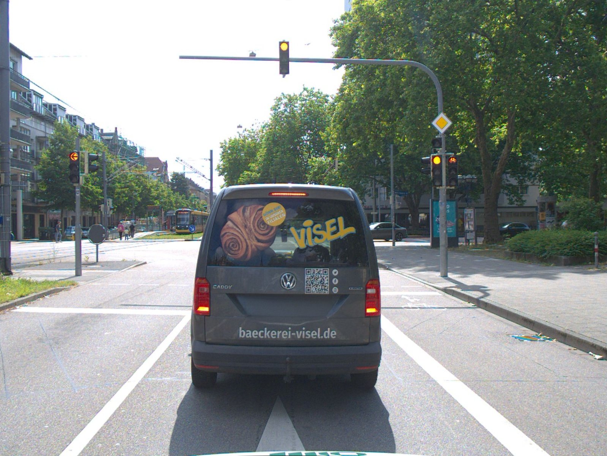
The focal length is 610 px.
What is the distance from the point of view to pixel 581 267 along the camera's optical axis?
1723cm

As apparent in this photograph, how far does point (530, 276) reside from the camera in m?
15.4

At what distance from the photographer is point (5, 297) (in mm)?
10399

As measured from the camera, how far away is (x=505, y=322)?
982cm

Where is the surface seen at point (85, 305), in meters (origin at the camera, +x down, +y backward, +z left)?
(1.31, -10.76, 3.86)

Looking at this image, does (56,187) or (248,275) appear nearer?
(248,275)

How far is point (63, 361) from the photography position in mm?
6578

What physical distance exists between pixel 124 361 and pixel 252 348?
7.82 feet

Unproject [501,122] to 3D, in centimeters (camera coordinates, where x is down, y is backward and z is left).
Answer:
(-641, -3941, -1262)

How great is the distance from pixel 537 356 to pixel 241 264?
13.6ft

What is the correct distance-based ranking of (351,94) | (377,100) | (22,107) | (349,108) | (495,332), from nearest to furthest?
(495,332) < (377,100) < (349,108) < (351,94) < (22,107)

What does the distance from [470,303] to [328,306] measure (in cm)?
756

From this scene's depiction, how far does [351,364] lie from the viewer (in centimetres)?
489

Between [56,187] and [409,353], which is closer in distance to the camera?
[409,353]

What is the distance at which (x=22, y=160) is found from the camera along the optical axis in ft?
243

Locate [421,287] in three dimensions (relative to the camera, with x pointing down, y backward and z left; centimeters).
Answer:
(133, -1455, -277)

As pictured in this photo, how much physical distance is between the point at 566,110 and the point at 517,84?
2.91 metres

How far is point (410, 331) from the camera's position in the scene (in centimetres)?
896

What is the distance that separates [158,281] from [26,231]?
68349mm

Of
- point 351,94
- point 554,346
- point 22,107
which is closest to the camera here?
point 554,346

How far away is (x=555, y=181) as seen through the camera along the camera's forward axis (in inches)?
2848

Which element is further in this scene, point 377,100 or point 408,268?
point 377,100

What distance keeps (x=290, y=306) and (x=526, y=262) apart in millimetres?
16504
